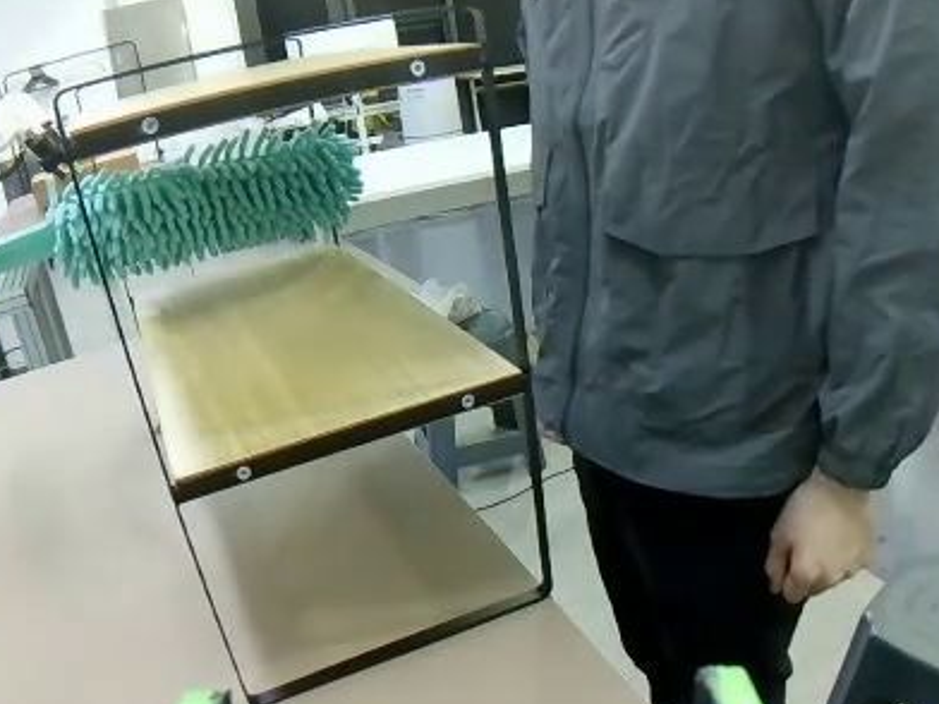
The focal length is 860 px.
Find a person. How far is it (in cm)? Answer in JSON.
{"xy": [741, 216], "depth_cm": 55.2}
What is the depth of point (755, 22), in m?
0.488
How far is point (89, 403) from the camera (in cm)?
98.0
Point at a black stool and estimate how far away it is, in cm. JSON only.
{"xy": [933, 623], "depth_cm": 99.4}
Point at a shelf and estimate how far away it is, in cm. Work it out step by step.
Position in the image: (312, 348)
Opposite edges: (154, 400), (433, 311)
Size in pixels = √((433 - 154)² + (400 - 311)²) = 293 px
Actual size ≈ 19.8 cm
Depth = focal length · actual size / size in pixels = 860 · 19.8 / 293 = 58.1 cm
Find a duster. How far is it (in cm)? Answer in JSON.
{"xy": [202, 204], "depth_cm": 73.0}
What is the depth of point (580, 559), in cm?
193.2
